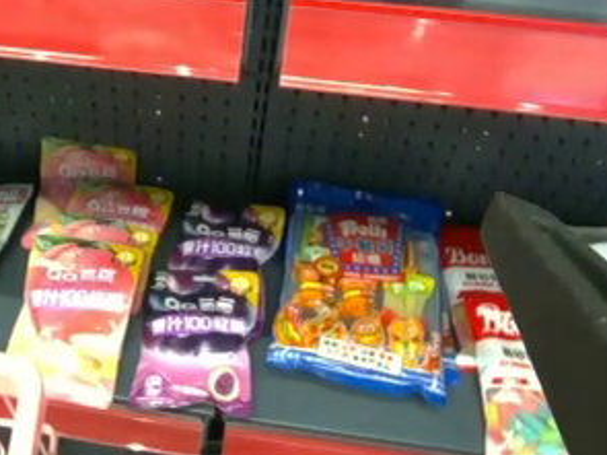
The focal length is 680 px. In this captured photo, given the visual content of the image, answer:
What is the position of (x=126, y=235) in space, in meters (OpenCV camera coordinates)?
(-0.183, 0.009, 0.671)

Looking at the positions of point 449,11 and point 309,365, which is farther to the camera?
point 309,365

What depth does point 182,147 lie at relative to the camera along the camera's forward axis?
28.44 inches

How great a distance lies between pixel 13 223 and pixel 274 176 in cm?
29.3

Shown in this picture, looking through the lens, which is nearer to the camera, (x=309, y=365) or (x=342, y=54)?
(x=342, y=54)

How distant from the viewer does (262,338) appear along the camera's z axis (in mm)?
636

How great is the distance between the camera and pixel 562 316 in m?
0.114

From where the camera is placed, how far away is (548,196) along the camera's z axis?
78.1cm

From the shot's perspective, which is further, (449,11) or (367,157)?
(367,157)

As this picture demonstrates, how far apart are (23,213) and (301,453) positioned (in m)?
0.393

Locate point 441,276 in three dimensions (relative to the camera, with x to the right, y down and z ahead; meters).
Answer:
(0.136, 0.052, 0.714)

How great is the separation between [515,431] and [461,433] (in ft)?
0.146

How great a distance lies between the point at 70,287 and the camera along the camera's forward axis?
61.0 cm

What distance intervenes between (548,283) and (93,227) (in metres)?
0.608

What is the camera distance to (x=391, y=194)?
77.0 cm

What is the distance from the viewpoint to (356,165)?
2.440 feet

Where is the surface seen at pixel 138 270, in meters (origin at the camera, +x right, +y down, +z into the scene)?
(-0.161, 0.043, 0.636)

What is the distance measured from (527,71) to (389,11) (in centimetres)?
6.4

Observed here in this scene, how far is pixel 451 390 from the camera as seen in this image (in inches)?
25.20

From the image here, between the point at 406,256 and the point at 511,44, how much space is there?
0.416 m

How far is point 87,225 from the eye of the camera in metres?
0.671
